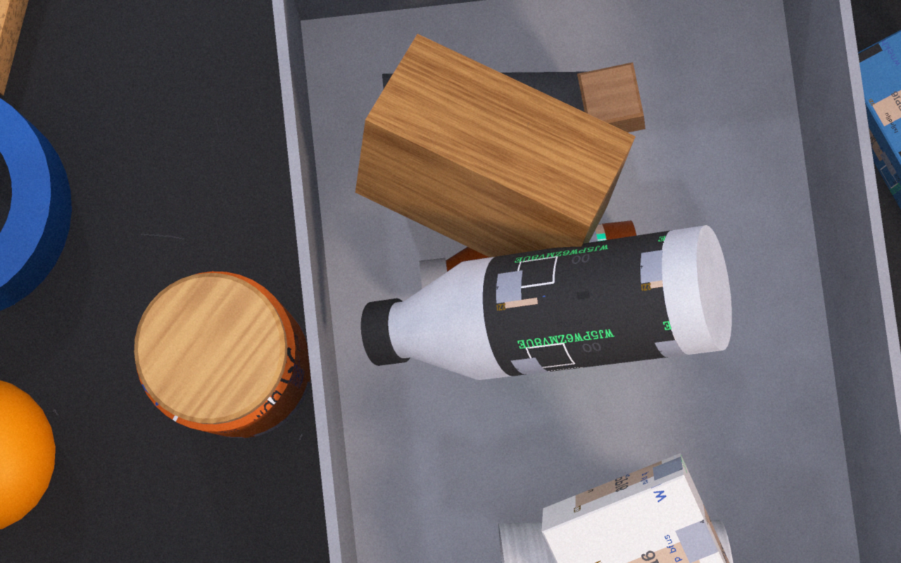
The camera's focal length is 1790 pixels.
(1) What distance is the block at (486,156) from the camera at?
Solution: approximately 77.5 cm
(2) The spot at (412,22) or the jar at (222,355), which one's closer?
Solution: the jar at (222,355)
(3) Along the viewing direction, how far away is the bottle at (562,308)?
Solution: approximately 76.7 cm
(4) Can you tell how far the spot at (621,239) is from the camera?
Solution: approximately 77.6 cm
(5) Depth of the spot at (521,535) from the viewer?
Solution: approximately 84.6 cm
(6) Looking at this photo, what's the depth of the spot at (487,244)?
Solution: approximately 81.8 cm
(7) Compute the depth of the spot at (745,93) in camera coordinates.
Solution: approximately 92.5 cm
